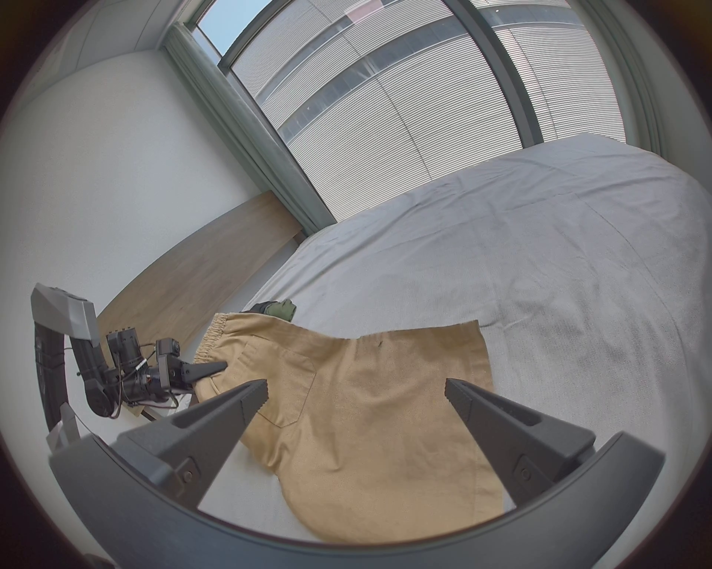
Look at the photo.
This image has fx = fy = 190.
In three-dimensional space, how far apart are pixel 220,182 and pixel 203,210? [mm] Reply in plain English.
The Euclidean distance from pixel 220,182 to pixel 203,210 measures 268 mm.
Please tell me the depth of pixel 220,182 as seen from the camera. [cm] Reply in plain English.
In this image, the depth of pixel 220,182 is roughly 103.0 cm.
